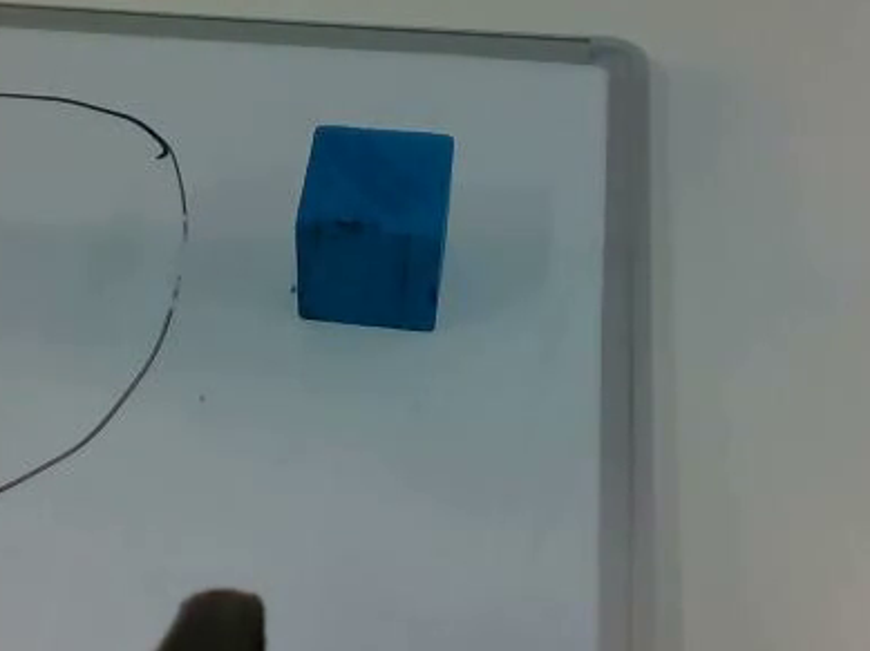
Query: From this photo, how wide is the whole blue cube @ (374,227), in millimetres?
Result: 49 mm
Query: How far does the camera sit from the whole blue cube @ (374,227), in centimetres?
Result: 44.1 cm
